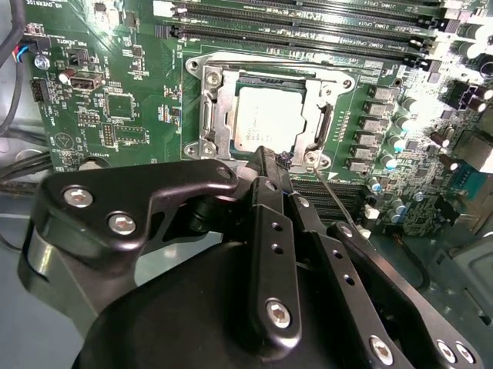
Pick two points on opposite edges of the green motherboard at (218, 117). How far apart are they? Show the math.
Actual size ~ 28.9 cm
Edges: (42, 117), (483, 117)
Apparent size = 483 - 42 = 441 px
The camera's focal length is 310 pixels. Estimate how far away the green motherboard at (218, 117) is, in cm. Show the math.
Distance from the camera = focal length * actual size / apparent size = 310 * 28.9 / 441 = 20.3 cm
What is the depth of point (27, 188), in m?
0.238
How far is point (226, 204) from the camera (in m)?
0.110
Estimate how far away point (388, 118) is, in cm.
20.1
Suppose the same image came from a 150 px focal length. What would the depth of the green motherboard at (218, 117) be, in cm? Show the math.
Distance from the camera = focal length * actual size / apparent size = 150 * 28.9 / 441 = 9.8 cm
